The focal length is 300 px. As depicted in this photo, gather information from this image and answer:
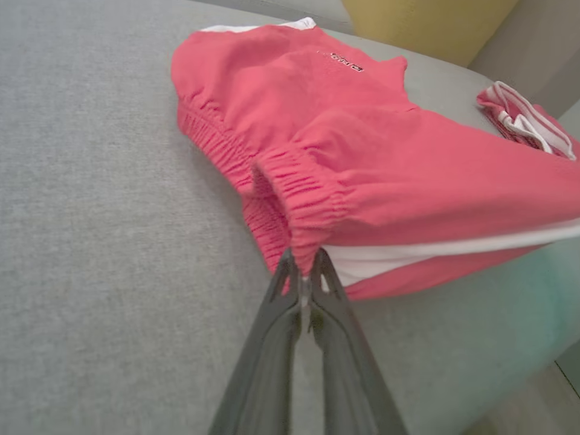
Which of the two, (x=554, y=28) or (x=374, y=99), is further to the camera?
(x=554, y=28)

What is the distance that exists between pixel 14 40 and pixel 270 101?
18.9cm

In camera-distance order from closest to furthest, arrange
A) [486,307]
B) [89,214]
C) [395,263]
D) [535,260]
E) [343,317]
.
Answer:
[343,317] → [395,263] → [89,214] → [486,307] → [535,260]

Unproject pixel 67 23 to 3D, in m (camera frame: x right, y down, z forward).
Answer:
(-0.174, -0.152, 0.235)

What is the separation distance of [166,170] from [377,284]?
0.14 meters

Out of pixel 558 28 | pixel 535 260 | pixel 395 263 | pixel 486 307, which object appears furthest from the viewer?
pixel 558 28

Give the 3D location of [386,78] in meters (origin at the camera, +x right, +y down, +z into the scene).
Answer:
(0.101, -0.145, 0.309)

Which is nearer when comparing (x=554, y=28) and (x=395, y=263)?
(x=395, y=263)

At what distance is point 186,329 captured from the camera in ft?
0.46

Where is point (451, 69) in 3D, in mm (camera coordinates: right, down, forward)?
(284, -262, 510)

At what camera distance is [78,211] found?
0.493 feet

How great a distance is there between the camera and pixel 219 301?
15.0 centimetres

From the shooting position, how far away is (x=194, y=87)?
17.9 cm

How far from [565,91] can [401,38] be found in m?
0.46

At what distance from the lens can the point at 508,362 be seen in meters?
0.20

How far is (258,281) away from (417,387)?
115mm

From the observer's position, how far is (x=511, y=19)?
670 mm

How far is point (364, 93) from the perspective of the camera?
26.5 cm

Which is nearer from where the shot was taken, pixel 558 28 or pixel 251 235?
pixel 251 235

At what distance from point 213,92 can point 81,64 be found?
10.9cm

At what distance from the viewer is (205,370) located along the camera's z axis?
0.13 meters

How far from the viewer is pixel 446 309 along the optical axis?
0.653 ft

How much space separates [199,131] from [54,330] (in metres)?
0.12
